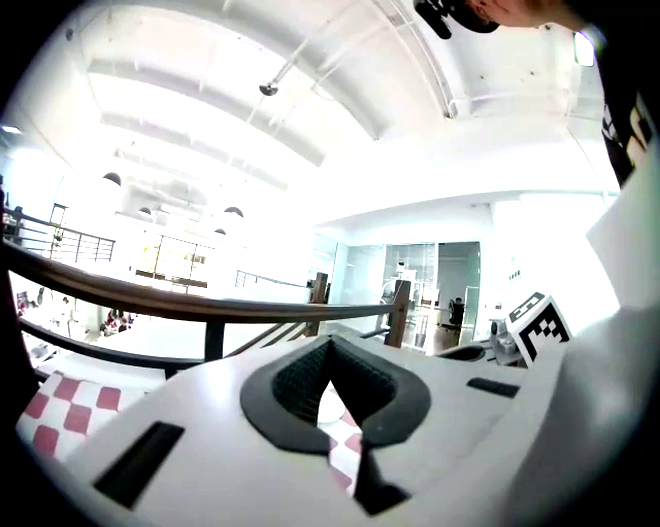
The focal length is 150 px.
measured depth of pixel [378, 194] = 203 centimetres.
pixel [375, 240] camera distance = 422 centimetres.
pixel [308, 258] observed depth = 385 centimetres.
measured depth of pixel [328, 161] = 318 centimetres.
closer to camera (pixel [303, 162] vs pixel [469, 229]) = Pixel [469, 229].
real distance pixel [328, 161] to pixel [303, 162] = 66 centimetres.
